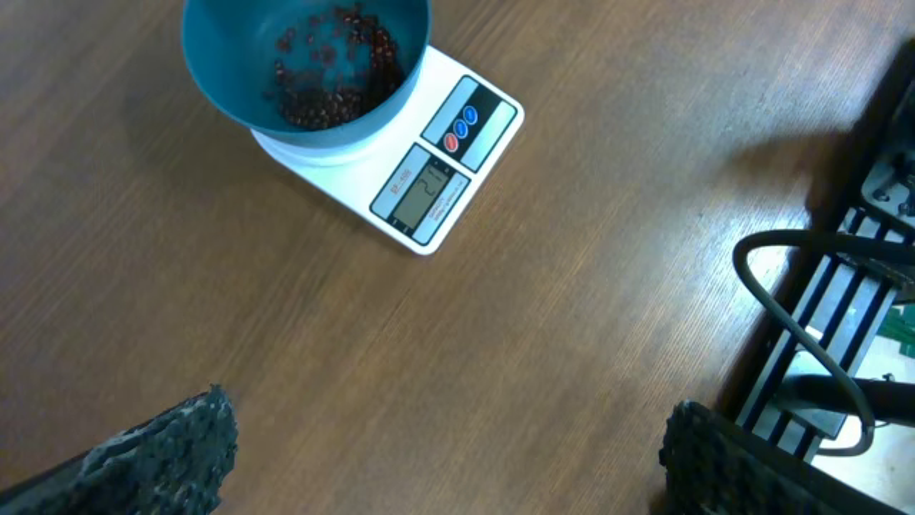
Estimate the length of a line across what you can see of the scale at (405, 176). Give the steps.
Real size ~ 15.3 cm
Edges: (339, 201), (438, 52)
Size in the image = sqrt((438 - 339)**2 + (201 - 52)**2) = 179 px
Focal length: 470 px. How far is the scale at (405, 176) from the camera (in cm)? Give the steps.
Depth = focal length * real size / size in the image = 470 * 15.3 / 179 = 40.2 cm
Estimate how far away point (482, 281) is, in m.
0.382
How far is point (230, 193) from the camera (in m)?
0.397
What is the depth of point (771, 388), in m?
0.346
